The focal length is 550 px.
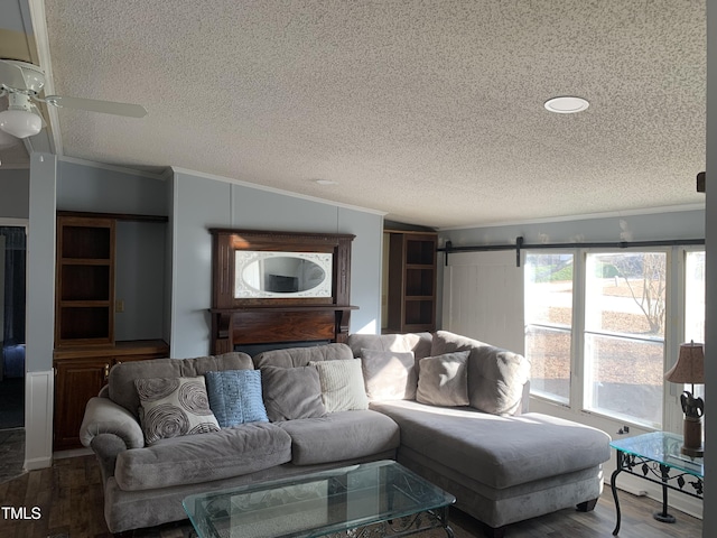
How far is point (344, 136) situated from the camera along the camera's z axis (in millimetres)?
3342

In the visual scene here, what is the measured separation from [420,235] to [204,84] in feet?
13.6

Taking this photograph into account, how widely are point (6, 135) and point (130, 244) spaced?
175 centimetres

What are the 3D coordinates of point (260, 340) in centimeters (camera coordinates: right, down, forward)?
(-95, 69, 531)

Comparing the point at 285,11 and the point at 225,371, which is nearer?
the point at 285,11

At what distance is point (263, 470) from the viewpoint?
3535 millimetres

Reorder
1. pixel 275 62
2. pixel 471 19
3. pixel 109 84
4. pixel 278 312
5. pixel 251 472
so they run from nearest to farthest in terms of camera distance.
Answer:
pixel 471 19 < pixel 275 62 < pixel 109 84 < pixel 251 472 < pixel 278 312

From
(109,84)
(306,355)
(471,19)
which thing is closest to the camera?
(471,19)

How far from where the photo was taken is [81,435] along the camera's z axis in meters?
3.23

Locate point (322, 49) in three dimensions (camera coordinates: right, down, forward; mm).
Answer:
(-144, -868, 2176)

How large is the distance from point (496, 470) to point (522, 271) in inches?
100

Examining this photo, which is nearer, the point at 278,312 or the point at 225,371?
the point at 225,371

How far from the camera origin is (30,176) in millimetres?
4223

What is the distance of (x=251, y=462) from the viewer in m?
3.44

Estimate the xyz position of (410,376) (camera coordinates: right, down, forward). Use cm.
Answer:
(45, 92, 471)

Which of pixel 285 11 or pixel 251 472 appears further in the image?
pixel 251 472

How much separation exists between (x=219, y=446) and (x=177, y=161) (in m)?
2.49

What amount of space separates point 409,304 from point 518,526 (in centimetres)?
334

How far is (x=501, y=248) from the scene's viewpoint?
18.3 feet

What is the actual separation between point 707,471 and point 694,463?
277 centimetres

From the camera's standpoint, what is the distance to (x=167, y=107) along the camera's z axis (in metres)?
3.15

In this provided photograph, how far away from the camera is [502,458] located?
10.6 ft

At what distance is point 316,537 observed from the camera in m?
2.49
